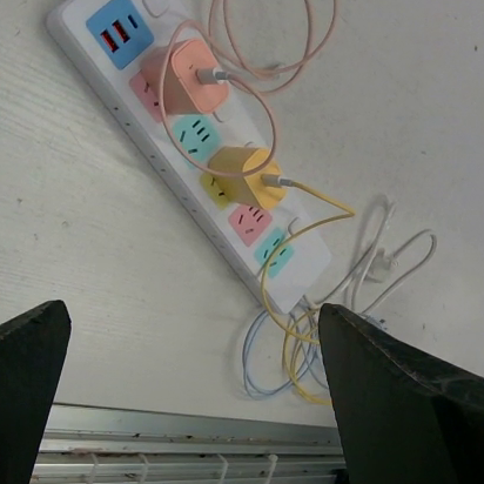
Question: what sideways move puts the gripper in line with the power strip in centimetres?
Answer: Left by 5.2cm.

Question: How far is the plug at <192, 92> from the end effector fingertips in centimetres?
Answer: 17.5cm.

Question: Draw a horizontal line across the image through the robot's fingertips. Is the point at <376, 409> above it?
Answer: No.

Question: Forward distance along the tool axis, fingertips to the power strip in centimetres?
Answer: 21.8cm.

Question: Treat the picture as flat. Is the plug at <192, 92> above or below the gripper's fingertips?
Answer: Above.

